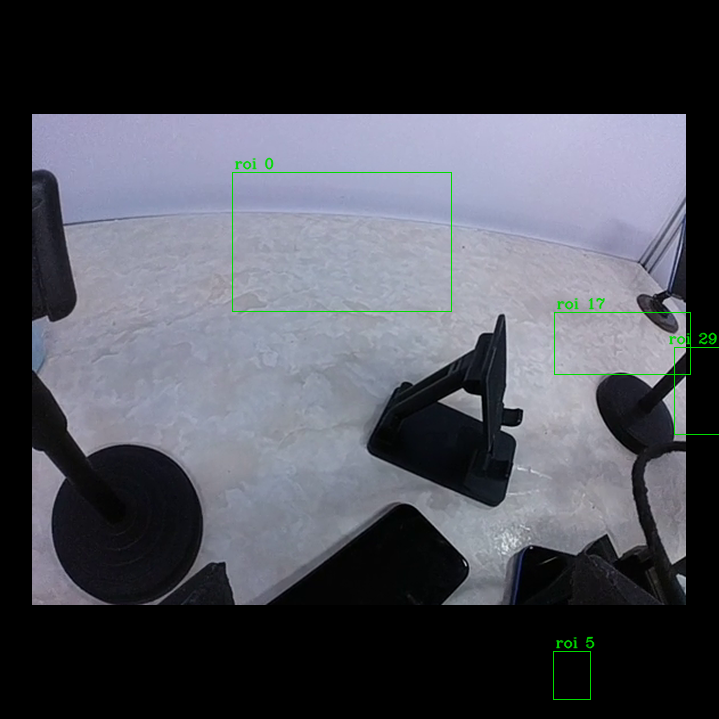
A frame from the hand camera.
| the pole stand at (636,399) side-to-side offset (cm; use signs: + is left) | -27.4 |
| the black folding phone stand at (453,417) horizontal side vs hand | right |
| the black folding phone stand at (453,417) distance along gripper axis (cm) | 23.1 |
